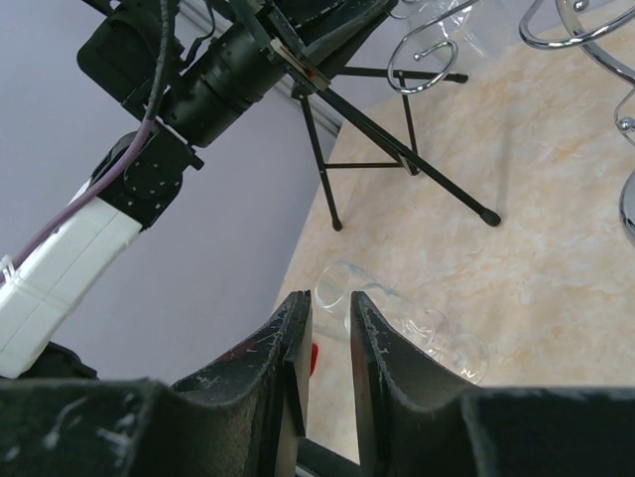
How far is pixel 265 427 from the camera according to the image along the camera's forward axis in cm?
7.2

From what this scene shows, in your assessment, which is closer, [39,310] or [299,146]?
[39,310]

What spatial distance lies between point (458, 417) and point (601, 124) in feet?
1.997

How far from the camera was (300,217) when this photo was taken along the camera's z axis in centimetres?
103.8

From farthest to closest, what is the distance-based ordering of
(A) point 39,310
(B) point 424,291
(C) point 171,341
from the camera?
(C) point 171,341, (B) point 424,291, (A) point 39,310

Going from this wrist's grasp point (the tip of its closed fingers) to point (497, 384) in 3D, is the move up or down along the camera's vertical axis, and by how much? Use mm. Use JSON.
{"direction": "down", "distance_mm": 142}

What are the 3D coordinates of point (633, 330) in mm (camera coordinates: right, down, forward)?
(302, 88, 391)

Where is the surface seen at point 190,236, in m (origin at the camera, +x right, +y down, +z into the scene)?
(-0.253, -0.005, 0.876)

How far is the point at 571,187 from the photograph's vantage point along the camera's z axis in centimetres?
50.9

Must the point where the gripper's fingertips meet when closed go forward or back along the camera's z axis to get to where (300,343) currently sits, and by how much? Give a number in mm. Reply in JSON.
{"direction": "back", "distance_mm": 37}

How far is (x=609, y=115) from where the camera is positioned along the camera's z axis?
0.513 meters

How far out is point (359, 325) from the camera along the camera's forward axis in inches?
4.38

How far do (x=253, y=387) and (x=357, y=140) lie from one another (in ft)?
3.065

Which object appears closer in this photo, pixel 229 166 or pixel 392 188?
pixel 392 188

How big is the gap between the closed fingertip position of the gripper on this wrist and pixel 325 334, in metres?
0.610

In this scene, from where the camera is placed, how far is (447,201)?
66.0 cm

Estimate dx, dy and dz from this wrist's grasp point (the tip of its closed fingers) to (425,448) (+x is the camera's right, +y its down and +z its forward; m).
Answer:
(0.008, 0.002, -0.102)

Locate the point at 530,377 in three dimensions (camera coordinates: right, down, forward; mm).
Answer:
(228, 148, 445)

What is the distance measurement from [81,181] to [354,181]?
1.662ft

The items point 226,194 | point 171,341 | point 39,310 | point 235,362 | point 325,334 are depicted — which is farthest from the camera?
point 226,194

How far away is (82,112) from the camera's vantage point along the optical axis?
0.774 m

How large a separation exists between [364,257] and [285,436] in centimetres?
66.5

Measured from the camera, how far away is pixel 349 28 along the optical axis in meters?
0.320

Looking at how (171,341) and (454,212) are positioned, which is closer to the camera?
(454,212)

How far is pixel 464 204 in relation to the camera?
0.571 m

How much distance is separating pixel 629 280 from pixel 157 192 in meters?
0.458

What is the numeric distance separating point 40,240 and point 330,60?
0.279 m
